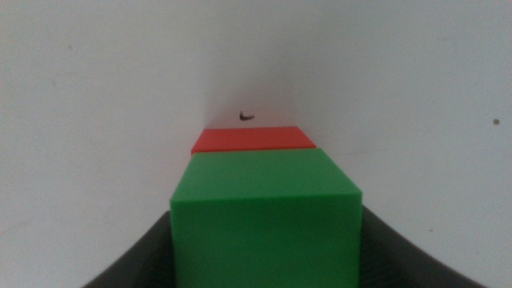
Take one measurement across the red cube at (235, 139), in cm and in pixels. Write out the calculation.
Physical size ≈ 4.9 cm
Endpoints: (196, 142), (306, 136)
Size in the image = sqrt((306 - 196)^2 + (142 - 136)^2) = 110 px
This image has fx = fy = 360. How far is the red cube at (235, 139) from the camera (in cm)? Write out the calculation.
Distance from the camera = focal length * physical size / size in the image = 360 * 4.9 / 110 = 16.0 cm
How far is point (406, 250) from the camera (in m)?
0.085
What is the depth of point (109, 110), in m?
0.174
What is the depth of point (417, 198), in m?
0.190
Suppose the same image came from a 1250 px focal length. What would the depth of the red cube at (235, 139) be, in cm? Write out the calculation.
Distance from the camera = focal length * physical size / size in the image = 1250 * 4.9 / 110 = 55.7 cm
